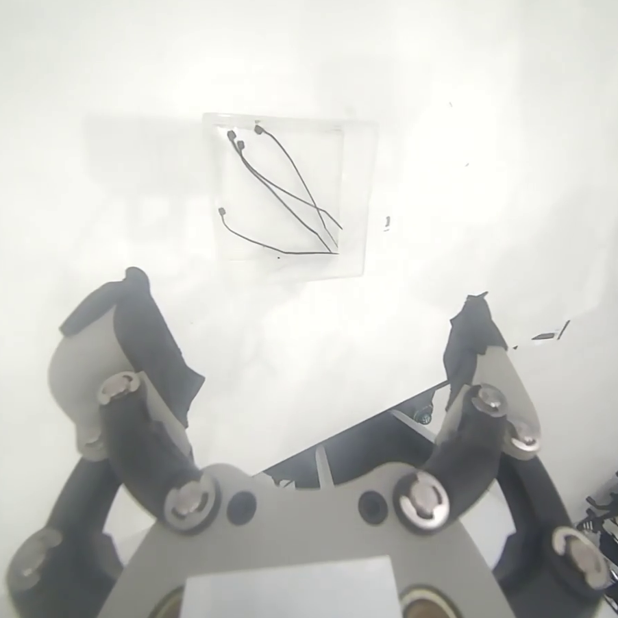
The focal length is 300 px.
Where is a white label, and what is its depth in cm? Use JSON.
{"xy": [339, 608], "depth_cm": 4.6}
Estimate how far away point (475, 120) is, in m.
0.229
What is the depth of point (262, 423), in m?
0.290
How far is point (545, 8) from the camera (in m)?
0.210
